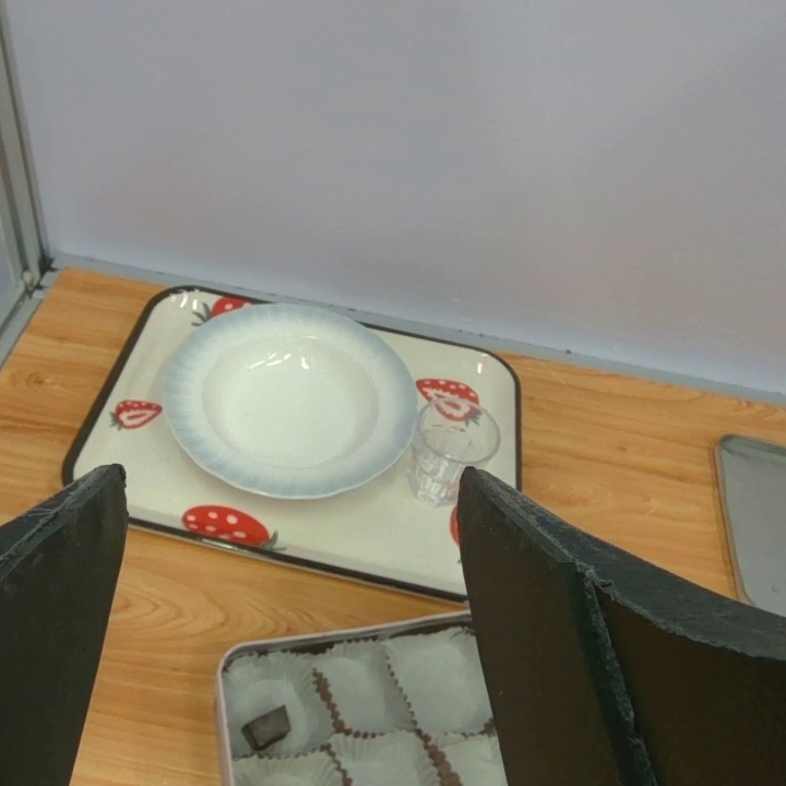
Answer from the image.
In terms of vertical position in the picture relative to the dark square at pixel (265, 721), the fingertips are further up.
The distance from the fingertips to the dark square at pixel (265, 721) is 0.33 meters.
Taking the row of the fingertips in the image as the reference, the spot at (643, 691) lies below it.
